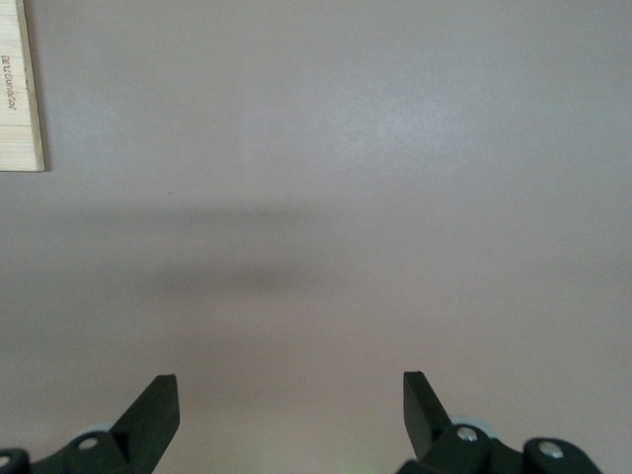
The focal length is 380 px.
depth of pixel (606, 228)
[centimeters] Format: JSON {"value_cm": 56.0}
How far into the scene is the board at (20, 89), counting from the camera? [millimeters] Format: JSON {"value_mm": 524}
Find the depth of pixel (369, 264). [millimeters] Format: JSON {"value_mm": 582}
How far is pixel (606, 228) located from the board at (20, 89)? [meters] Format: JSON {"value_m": 0.862}
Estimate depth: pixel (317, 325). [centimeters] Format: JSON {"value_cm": 60.4}
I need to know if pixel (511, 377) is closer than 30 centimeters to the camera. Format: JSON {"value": false}
